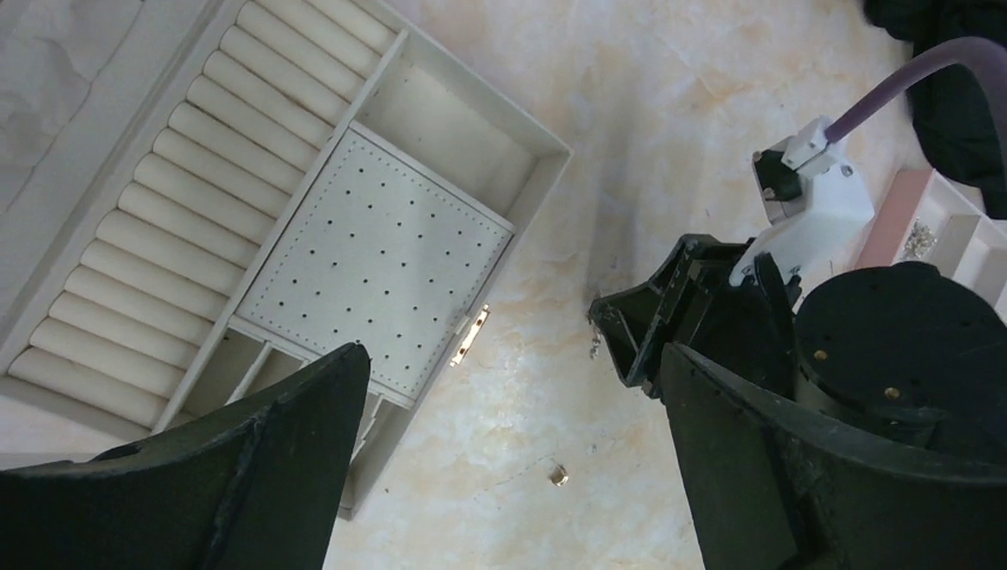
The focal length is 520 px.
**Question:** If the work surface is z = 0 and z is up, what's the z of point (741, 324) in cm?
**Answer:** 13.4cm

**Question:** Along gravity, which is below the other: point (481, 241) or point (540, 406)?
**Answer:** Point (540, 406)

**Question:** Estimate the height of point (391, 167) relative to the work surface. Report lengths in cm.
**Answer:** 7.5cm

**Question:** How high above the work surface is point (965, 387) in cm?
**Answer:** 24.5cm

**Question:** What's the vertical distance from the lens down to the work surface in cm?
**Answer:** 33.5cm

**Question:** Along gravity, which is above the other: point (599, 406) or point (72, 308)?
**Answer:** Point (72, 308)

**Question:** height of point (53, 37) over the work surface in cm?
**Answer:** 8.1cm

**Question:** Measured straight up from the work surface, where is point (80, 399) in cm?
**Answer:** 7.0cm

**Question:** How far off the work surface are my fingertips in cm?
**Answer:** 19.8cm

